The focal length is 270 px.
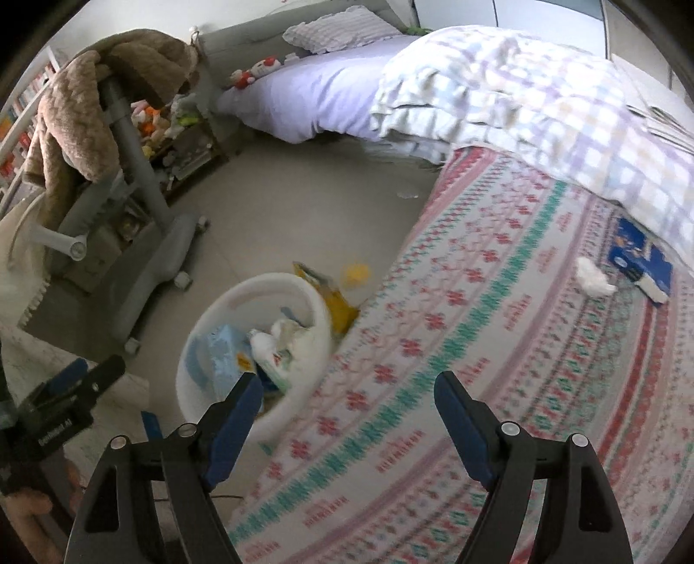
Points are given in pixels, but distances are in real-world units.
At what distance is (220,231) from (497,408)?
39.20 inches

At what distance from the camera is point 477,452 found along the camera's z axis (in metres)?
0.067

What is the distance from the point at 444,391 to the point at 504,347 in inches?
4.21

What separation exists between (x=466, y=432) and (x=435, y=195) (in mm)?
267

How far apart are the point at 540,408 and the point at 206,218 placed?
1.123 metres

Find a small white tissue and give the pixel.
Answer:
[592,270]

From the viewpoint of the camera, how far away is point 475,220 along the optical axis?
0.236 meters

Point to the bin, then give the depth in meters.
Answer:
[243,299], 0.303 meters

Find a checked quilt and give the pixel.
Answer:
(541, 95)

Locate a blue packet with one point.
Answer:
(640, 256)

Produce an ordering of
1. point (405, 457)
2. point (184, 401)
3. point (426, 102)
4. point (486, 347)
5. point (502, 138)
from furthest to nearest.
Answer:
point (426, 102), point (502, 138), point (184, 401), point (486, 347), point (405, 457)

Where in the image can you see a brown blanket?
[87, 108]

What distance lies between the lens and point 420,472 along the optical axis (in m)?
0.147

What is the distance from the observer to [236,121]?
1.222m

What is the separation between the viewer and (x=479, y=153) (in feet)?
0.927

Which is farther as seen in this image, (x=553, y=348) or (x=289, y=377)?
(x=289, y=377)

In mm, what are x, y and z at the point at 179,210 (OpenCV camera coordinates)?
(-886, -495, 1128)

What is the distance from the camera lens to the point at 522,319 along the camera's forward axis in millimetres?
179

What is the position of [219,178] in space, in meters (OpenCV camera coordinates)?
(-0.680, -0.666, 1.172)

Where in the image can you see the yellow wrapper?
[336, 299]

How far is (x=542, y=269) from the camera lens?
0.634 feet

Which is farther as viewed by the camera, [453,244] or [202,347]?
[202,347]

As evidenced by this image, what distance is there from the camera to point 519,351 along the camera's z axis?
16.8 centimetres
